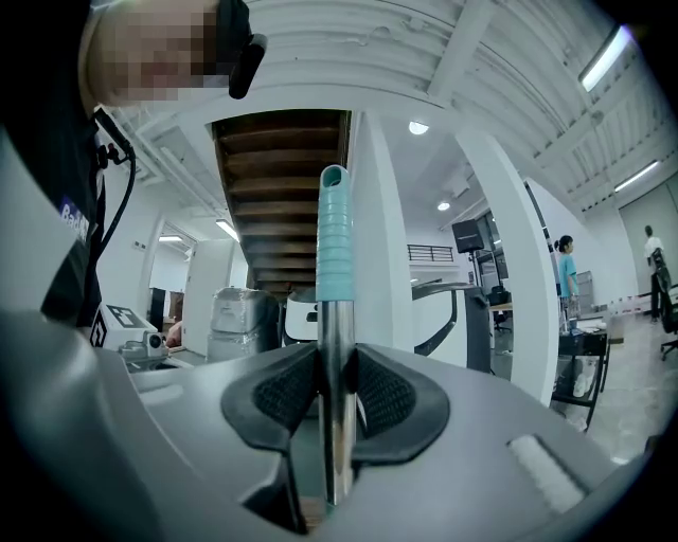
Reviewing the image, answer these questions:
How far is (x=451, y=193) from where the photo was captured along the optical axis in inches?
216.68

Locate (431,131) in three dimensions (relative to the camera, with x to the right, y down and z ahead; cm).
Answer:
(252.6, -362.7, 322.1)

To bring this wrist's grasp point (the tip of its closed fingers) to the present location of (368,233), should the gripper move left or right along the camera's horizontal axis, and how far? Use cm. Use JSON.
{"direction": "right", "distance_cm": 19.5}

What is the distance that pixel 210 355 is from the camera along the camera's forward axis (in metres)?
1.170

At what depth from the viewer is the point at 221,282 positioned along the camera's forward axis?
2.253 metres

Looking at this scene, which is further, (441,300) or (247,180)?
(247,180)

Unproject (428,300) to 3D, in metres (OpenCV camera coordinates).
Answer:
(0.557, 0.217, 0.904)

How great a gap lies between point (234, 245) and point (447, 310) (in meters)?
2.964

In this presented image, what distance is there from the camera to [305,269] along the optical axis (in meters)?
2.353

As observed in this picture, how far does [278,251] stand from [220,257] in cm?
124.1

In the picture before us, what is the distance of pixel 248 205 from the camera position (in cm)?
164.9

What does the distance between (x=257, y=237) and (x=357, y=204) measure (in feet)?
4.539

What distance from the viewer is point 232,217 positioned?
162.0 centimetres

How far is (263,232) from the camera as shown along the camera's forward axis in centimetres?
182.7

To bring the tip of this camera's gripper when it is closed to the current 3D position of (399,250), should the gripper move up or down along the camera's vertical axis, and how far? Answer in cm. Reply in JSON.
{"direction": "up", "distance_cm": 11.9}

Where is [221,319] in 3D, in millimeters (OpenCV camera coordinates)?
(-1088, 505, 1261)

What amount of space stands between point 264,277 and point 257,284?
0.592 ft

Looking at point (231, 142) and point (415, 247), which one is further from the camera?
point (415, 247)

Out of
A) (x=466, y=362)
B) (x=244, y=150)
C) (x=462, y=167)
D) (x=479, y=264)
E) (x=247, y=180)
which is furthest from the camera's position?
(x=479, y=264)

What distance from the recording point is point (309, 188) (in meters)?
1.526

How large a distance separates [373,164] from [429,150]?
4.923 metres

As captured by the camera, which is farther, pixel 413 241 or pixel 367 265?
pixel 413 241

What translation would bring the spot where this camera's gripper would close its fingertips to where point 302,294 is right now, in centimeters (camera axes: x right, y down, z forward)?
(-29.3, 19.3, 119.1)

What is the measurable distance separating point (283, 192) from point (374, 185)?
110.2 cm

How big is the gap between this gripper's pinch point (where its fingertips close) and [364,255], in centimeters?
98.7

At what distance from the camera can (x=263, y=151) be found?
131.1cm

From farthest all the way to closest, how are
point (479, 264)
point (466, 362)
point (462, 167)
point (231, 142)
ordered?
point (479, 264) → point (462, 167) → point (231, 142) → point (466, 362)
